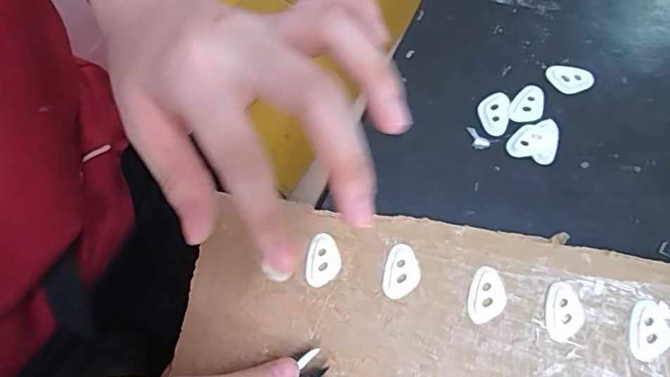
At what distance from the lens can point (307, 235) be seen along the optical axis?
0.868ft

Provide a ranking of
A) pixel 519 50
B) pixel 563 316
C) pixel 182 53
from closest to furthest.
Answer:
pixel 182 53 < pixel 563 316 < pixel 519 50

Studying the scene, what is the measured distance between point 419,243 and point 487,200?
0.048 metres

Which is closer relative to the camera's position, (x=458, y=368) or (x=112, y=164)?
(x=458, y=368)

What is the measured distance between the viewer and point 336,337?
25.1 centimetres

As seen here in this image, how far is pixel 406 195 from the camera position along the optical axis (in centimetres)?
27.4

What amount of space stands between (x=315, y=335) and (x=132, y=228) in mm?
214

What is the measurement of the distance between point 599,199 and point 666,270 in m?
0.051

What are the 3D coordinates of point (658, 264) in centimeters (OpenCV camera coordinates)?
(14.9, 3.5, 23.8)

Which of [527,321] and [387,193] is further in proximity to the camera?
[387,193]

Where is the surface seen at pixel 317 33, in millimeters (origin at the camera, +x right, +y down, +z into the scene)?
(-6, -55, 182)

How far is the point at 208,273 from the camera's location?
26.9 centimetres

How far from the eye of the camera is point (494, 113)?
11.34 inches

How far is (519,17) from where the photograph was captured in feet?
1.019

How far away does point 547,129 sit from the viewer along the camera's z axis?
283mm

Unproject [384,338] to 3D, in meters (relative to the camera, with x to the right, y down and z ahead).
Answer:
(0.024, 0.072, 0.248)

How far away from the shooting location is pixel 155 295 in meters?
0.385

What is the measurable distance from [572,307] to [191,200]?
176mm

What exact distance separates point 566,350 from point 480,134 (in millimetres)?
119

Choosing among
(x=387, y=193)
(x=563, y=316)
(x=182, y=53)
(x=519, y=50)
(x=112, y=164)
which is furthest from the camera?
(x=112, y=164)

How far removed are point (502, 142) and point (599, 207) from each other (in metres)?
0.060

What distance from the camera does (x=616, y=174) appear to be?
28.0 centimetres

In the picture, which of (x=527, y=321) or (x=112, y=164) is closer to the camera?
(x=527, y=321)
